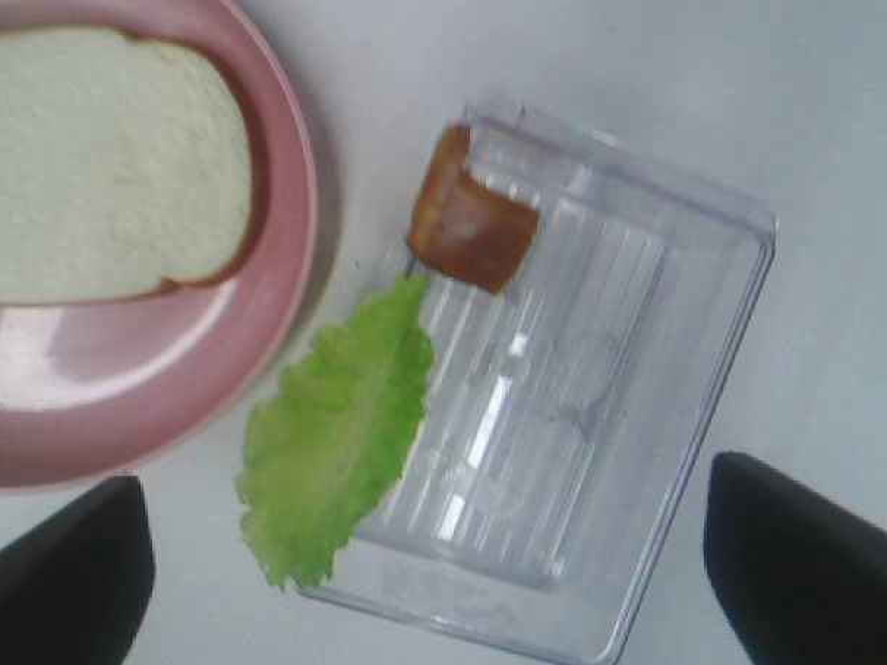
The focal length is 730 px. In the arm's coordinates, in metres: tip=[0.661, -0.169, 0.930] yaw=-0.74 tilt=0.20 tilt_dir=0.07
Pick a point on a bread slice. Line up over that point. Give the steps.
Bread slice: pixel (101, 172)
Going straight down, the gripper lands at: (359, 345)
Offset right in the image ~ -0.087 m
Offset up in the image ~ 0.051 m
Image right, in the arm's axes = (cos(yaw), sin(yaw)) = (cos(-0.74), sin(-0.74)) = (0.738, -0.674)
Image up, in the arm's axes = (-sin(yaw), cos(yaw)) = (0.674, 0.738)
Move = offset right * image right + offset up * image up = -0.087 * (0.738, -0.674) + 0.051 * (0.674, 0.738) = (-0.030, 0.096) m
New position = tip + move = (0.661, -0.169) + (-0.030, 0.096) = (0.631, -0.073) m
Length of the move = sqrt((-0.030)**2 + 0.096**2) = 0.101 m
Already lined up (within 0.02 m)? 0.101 >= 0.02, so no
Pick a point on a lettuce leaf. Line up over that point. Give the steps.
Lettuce leaf: pixel (325, 447)
Going straight down, the gripper lands at: (359, 345)
Offset right in the image ~ -0.011 m
Offset up in the image ~ -0.036 m
Image right, in the arm's axes = (cos(yaw), sin(yaw)) = (cos(-0.74), sin(-0.74)) = (0.738, -0.674)
Image up, in the arm's axes = (-sin(yaw), cos(yaw)) = (0.674, 0.738)
Move = offset right * image right + offset up * image up = -0.011 * (0.738, -0.674) + (-0.036) * (0.674, 0.738) = (-0.032, -0.019) m
New position = tip + move = (0.661, -0.169) + (-0.032, -0.019) = (0.629, -0.188) m
Length of the move = sqrt((-0.032)**2 + (-0.019)**2) = 0.037 m
Already lined up (within 0.02 m)? 0.037 >= 0.02, so no
